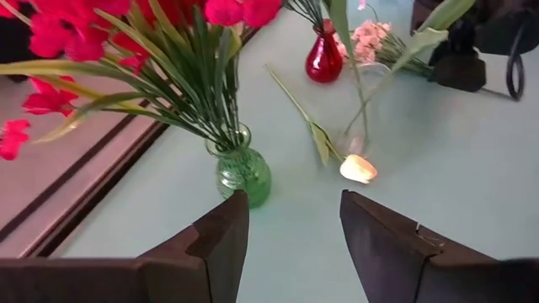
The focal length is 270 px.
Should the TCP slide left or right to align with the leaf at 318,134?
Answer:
right
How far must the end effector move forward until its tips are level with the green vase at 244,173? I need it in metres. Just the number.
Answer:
0.201
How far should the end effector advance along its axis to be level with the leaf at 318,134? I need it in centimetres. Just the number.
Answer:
32.1
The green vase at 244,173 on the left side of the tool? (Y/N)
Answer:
Y
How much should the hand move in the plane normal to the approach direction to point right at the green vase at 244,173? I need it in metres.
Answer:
left: 0.043 and down: 0.078
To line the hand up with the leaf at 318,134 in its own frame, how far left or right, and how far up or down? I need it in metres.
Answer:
right: 0.063 and down: 0.062
